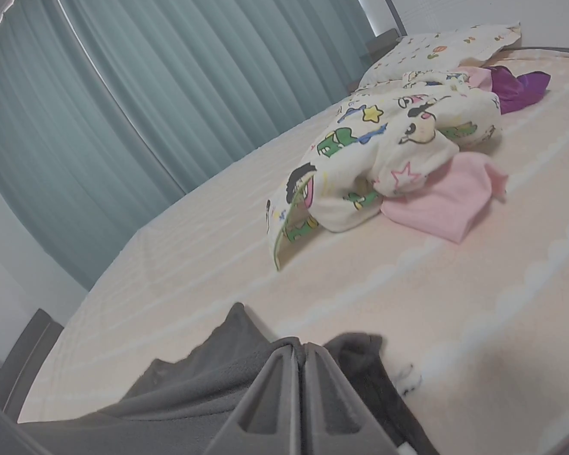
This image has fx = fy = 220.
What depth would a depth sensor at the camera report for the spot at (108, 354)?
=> Approx. 28.9 cm
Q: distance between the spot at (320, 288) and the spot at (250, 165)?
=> Approx. 69.1 cm
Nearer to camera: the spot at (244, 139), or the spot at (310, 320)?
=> The spot at (310, 320)
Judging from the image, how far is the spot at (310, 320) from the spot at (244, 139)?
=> Approx. 146.8 cm
